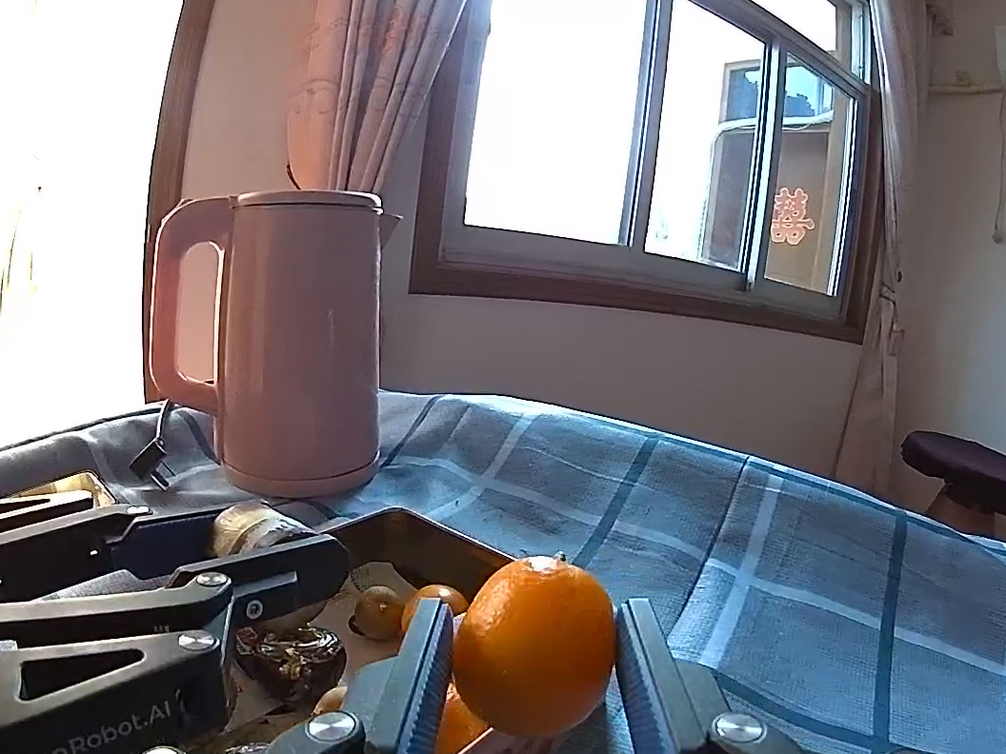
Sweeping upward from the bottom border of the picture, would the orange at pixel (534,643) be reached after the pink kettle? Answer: no
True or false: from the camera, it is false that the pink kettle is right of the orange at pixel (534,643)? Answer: true
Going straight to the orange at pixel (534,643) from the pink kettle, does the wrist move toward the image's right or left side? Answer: right
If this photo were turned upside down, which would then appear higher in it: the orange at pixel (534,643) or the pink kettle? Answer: the orange
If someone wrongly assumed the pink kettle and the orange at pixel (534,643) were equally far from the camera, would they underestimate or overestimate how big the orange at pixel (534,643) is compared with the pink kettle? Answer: overestimate
